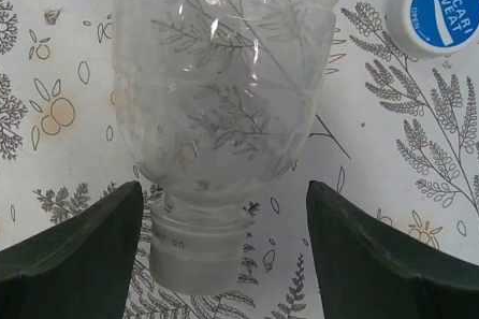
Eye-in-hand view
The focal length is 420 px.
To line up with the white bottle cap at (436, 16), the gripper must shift right.
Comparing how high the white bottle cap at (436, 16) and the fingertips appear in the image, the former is higher.
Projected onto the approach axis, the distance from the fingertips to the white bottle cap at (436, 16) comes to 43 millimeters.
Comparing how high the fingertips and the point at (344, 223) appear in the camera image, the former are higher.
